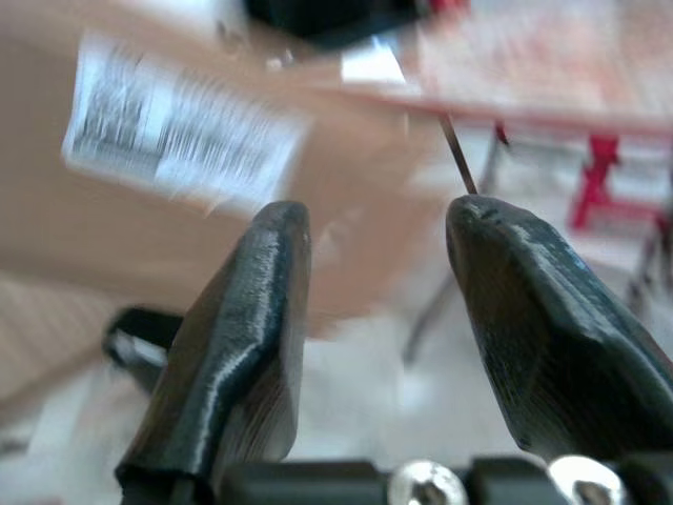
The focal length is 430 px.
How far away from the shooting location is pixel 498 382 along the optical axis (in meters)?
0.07

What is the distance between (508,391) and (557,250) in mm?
25

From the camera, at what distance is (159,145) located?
0.17 m

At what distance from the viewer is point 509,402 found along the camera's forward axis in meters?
0.07

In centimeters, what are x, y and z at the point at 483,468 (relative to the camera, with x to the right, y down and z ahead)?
(1.9, 2.8, 5.3)

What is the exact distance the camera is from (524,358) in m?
0.07

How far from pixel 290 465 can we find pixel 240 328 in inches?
0.72

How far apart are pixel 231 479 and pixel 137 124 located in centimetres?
14.4

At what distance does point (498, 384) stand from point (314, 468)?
0.129ft

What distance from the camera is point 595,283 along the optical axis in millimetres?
60

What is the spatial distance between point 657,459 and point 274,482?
0.160ft

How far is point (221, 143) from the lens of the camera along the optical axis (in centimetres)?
17.1

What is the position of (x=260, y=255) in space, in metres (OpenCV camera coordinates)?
(-0.011, 0.001, 0.067)

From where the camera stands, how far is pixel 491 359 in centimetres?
7.7

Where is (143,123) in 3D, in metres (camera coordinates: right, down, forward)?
(-0.069, -0.046, 0.161)

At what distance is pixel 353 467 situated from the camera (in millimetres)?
53

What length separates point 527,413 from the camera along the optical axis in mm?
67
